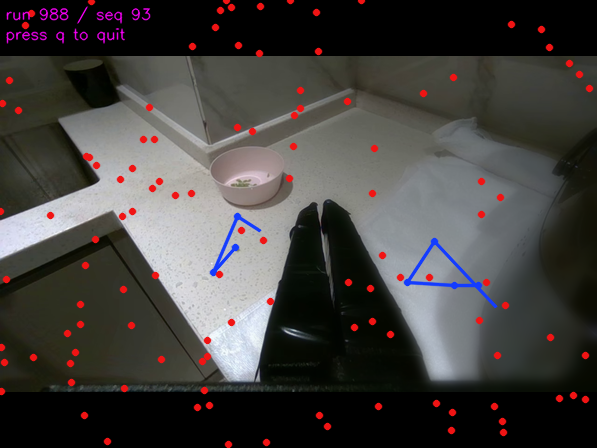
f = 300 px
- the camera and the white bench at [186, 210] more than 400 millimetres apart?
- Yes.
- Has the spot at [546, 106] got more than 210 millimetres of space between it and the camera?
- Yes.
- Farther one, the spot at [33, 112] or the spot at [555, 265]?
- The spot at [33, 112].
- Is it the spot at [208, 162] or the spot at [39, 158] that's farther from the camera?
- The spot at [39, 158].
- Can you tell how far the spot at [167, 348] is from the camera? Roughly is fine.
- 779 millimetres.
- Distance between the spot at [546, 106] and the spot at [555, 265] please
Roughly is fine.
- 453 millimetres.
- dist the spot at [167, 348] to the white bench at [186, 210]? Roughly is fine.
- 480 millimetres.
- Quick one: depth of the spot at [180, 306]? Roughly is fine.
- 355 millimetres.
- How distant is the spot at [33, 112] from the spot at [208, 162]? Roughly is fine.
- 598 millimetres.
